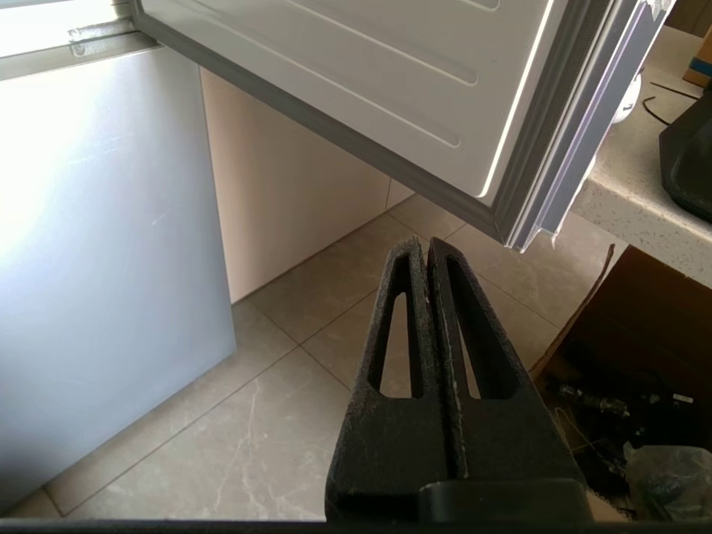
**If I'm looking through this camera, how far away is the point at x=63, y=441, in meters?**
0.940 m

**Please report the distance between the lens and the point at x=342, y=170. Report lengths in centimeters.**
129.5 cm

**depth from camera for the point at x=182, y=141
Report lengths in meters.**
0.787 m

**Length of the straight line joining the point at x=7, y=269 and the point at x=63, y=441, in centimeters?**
42.8 cm

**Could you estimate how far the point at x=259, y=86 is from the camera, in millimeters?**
532 mm

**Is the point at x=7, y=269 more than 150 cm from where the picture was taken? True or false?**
false

